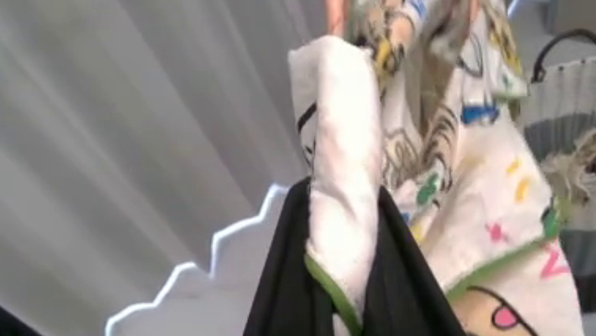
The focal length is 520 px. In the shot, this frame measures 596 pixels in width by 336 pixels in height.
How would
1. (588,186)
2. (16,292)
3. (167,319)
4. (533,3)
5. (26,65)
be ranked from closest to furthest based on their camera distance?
(588,186), (26,65), (16,292), (167,319), (533,3)

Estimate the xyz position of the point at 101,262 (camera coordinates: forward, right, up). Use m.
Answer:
(1.394, -0.543, -0.262)

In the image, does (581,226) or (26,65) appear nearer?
(581,226)

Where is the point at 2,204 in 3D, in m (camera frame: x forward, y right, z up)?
(1.163, -0.681, -0.084)

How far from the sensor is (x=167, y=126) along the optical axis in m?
1.33

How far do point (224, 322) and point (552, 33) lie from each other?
151.2 centimetres

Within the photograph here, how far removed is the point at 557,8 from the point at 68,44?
1.59 meters

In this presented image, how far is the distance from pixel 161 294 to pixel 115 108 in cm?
61.8

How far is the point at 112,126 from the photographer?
1245 mm

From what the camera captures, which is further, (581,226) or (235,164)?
(235,164)

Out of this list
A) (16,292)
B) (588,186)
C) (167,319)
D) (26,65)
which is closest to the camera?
(588,186)

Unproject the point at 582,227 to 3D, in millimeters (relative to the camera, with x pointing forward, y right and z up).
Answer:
(912, 507, -107)

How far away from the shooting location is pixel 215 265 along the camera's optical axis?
1.57 m

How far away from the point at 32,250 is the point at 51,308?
0.650ft

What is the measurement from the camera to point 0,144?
1106mm

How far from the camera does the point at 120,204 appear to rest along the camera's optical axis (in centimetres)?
135.1

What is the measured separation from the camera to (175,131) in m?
1.35

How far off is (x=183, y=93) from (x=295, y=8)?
15.01 inches

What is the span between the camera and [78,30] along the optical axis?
3.624ft

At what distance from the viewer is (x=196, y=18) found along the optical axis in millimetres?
1250

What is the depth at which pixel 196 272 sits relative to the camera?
156.7cm

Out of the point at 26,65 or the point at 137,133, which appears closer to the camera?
the point at 26,65

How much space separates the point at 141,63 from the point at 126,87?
0.07m
